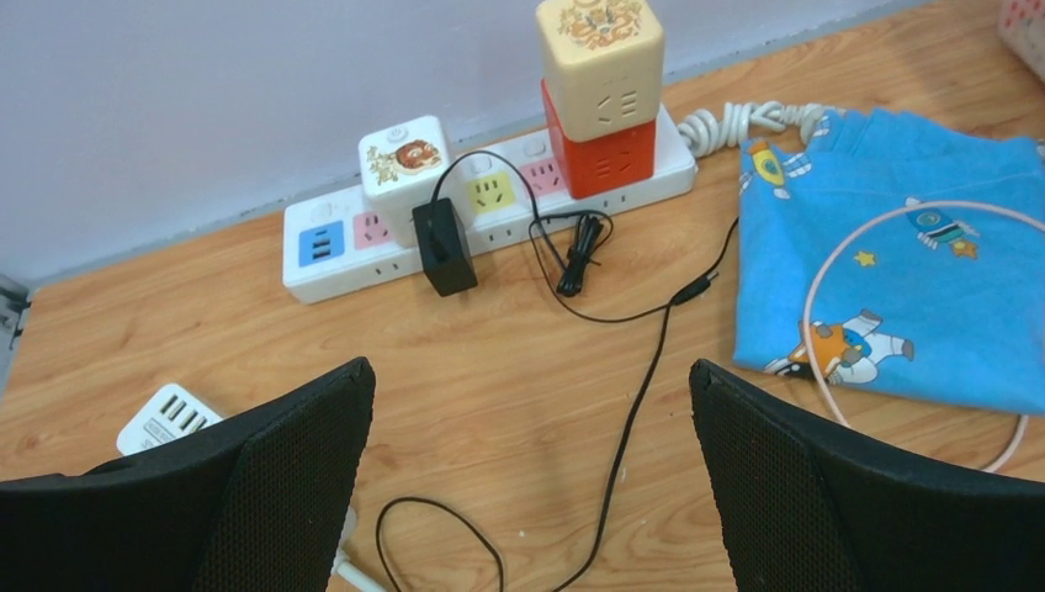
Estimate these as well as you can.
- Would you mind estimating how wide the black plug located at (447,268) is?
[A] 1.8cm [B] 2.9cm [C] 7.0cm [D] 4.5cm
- [B] 2.9cm
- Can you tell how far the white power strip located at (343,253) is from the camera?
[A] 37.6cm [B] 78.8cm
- [A] 37.6cm
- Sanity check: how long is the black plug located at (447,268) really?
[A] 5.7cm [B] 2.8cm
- [A] 5.7cm
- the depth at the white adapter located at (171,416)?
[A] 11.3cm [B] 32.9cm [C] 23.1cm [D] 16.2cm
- [B] 32.9cm
